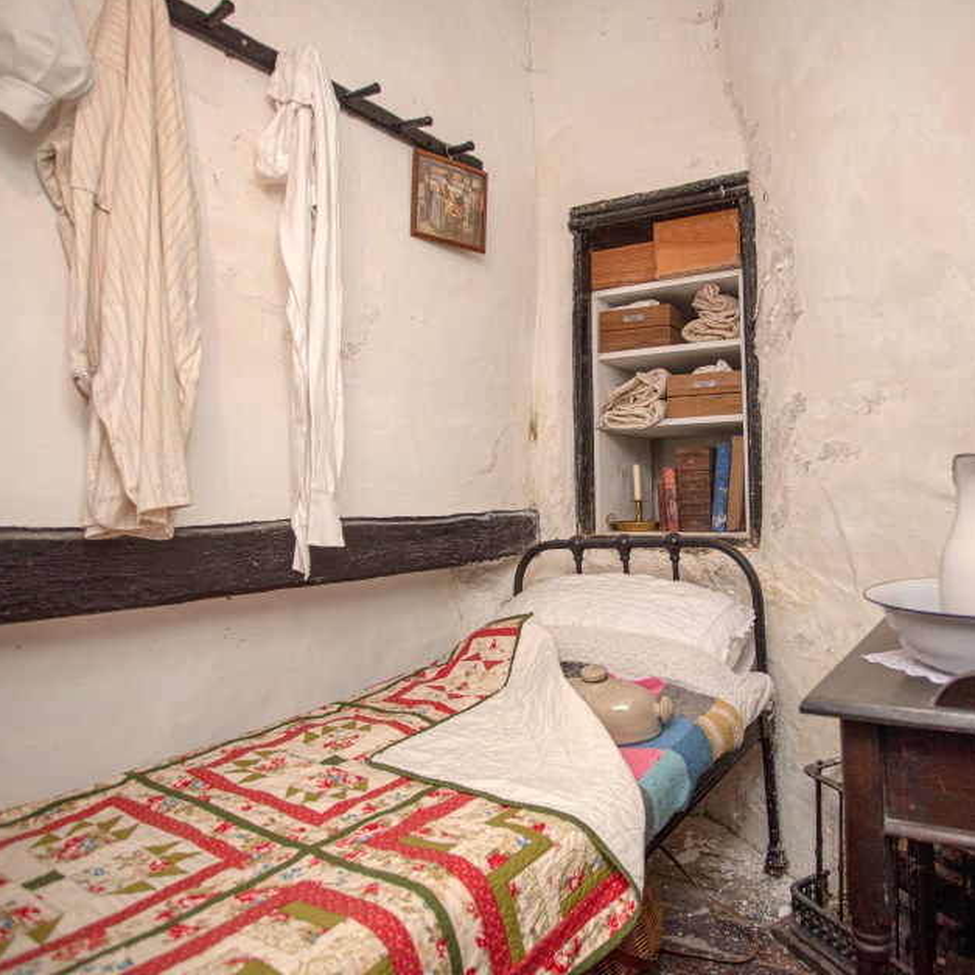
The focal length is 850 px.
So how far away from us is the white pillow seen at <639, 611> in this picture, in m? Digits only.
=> 2.39
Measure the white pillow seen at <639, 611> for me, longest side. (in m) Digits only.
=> 0.69
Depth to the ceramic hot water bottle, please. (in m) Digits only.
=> 1.96
